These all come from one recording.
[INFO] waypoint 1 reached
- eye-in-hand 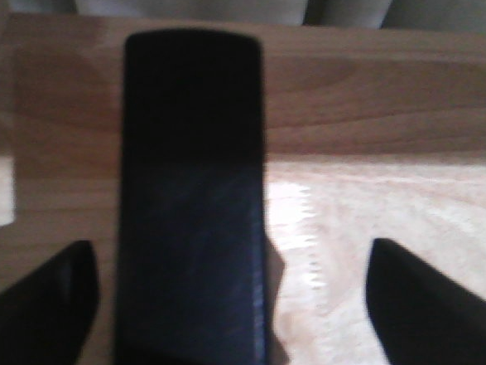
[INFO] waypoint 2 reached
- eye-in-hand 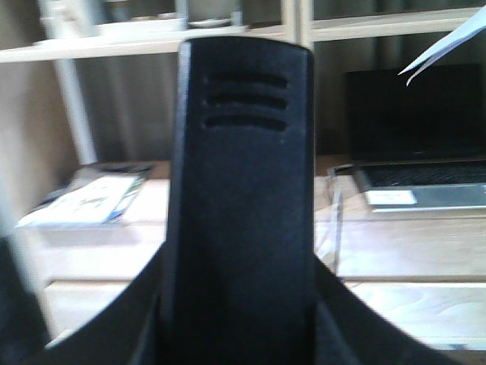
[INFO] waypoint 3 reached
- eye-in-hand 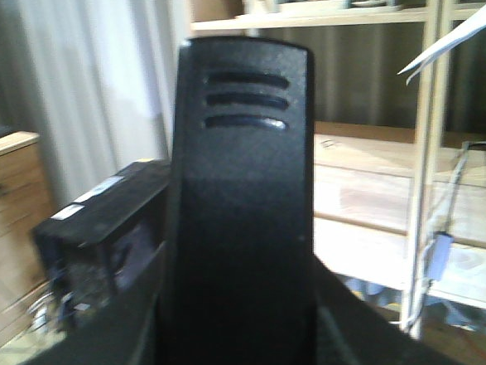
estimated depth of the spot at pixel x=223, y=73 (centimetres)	9.5
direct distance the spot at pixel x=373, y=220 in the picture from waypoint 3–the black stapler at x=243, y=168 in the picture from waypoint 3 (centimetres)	101.2
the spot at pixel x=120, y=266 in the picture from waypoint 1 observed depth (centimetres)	8.9
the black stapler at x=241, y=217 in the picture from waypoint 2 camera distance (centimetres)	9.1
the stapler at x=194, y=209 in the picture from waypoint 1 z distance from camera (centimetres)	9.4
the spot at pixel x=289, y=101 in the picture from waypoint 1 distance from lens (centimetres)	21.6
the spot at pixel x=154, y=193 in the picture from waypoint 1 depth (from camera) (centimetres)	9.3
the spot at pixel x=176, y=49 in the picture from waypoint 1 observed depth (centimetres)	10.4
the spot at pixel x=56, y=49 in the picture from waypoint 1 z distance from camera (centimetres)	20.9
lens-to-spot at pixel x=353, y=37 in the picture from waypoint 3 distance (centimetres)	121.9
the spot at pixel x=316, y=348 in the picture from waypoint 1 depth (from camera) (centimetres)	16.5
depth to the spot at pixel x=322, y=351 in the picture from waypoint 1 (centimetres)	16.5
